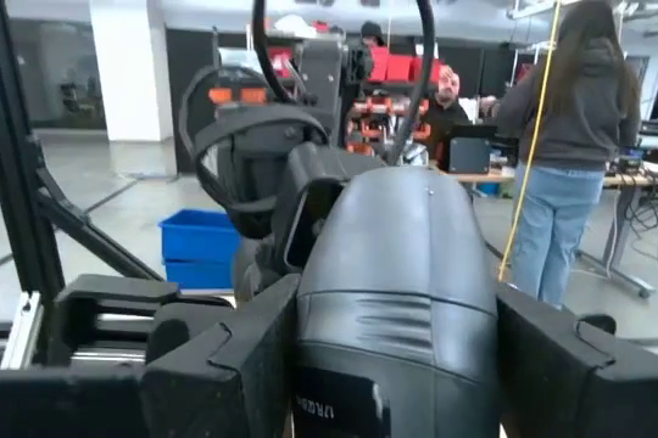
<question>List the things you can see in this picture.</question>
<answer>A dark grey rounded container, black gripper jaws, black cables, blue bins, a yellow cord, tables, orange and black equipment, and some people.</answer>
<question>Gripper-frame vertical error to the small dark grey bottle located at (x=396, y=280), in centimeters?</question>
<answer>up: 1.5 centimetres</answer>
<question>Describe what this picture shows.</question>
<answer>A black gripper holds a smooth dark grey bottle-like object in a workshop or lab, with people and equipment in the background.</answer>
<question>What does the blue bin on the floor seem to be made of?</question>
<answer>Plastic</answer>
